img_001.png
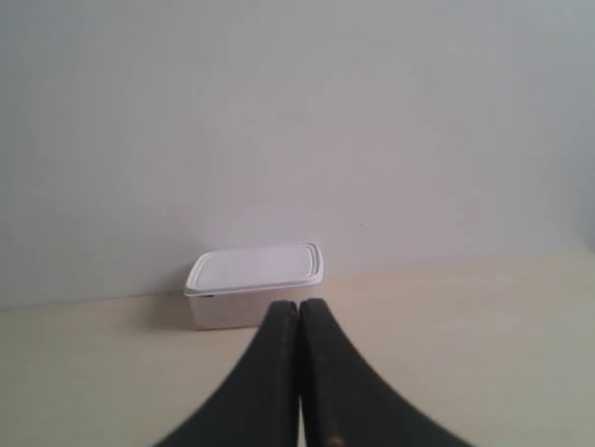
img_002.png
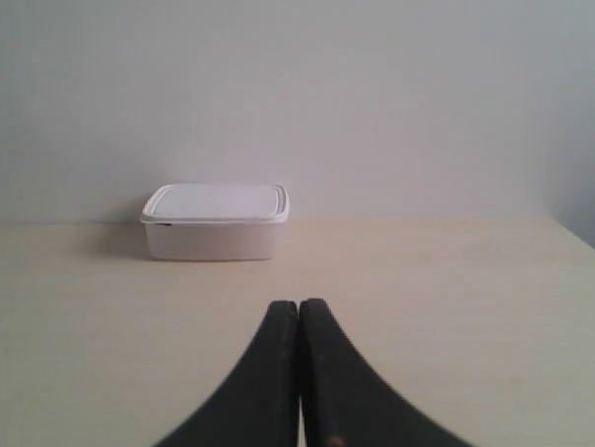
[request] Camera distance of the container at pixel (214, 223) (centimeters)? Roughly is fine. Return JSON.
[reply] {"answer_cm": 59}
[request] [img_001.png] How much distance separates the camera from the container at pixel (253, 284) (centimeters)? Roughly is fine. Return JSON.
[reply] {"answer_cm": 63}
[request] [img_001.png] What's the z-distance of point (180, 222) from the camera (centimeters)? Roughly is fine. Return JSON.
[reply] {"answer_cm": 74}
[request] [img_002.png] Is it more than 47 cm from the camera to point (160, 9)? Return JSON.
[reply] {"answer": true}
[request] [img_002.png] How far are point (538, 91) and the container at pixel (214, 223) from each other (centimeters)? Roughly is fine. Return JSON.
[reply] {"answer_cm": 48}
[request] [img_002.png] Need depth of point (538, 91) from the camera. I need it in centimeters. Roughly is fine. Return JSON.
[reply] {"answer_cm": 67}
